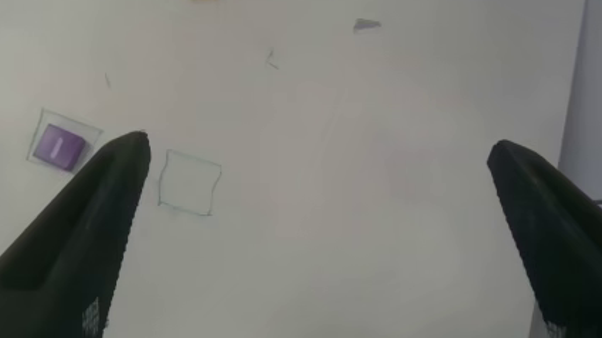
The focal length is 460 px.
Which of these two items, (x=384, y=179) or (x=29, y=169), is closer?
(x=29, y=169)

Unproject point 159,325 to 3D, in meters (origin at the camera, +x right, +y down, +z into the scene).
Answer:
(-0.120, 0.133, 0.385)

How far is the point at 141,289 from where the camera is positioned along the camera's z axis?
1.266 feet

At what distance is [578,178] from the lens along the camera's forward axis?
0.493m

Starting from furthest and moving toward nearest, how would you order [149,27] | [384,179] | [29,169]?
[384,179], [149,27], [29,169]

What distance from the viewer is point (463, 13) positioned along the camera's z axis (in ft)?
1.626

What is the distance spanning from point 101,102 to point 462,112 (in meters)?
0.350

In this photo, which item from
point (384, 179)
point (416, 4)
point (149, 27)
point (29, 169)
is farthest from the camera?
point (416, 4)

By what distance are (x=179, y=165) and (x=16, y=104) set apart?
0.145 metres

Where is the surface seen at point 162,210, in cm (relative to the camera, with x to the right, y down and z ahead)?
(-12.1, 3.7, 39.8)

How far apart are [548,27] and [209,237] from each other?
0.432m

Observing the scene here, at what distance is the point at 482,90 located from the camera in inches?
19.24

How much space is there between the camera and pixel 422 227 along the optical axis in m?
0.453

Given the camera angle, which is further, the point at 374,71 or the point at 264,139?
the point at 374,71

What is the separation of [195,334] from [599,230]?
35.7 centimetres

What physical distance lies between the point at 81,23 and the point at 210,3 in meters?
0.117

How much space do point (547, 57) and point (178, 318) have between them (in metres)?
0.468

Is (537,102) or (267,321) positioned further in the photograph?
(537,102)

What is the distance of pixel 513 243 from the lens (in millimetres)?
474

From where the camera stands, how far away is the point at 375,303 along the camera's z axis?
432 mm

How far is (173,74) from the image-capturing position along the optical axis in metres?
0.415

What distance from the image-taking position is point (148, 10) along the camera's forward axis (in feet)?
1.365

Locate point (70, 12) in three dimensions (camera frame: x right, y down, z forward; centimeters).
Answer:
(-20.5, -13.9, 40.0)
